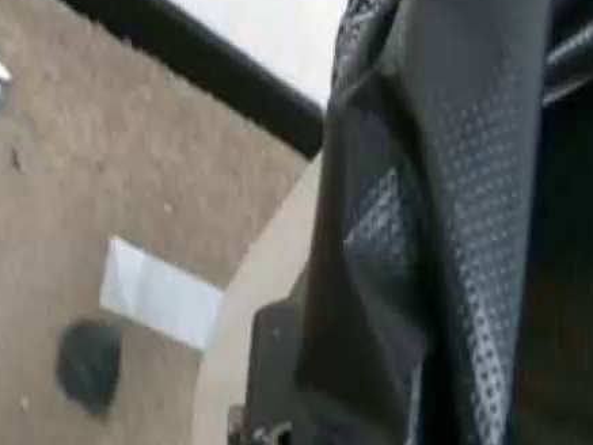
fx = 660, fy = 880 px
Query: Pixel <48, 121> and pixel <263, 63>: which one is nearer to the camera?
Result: Pixel <48, 121>
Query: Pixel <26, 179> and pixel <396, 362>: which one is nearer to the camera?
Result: Pixel <396, 362>
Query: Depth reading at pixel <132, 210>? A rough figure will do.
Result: 60 cm
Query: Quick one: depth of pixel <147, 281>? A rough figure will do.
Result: 58 cm
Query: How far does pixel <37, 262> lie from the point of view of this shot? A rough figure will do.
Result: 53 cm
